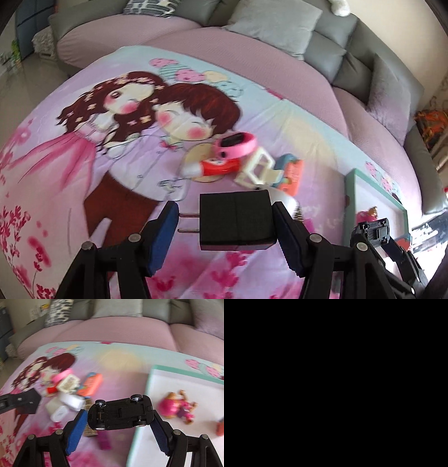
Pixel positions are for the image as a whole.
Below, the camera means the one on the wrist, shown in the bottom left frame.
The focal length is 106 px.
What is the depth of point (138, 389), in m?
0.23
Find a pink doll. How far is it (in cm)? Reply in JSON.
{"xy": [174, 407], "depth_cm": 15.7}
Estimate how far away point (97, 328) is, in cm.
54.4
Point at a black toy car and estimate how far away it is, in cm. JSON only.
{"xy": [121, 412], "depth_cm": 10.6}
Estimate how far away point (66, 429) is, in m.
0.08
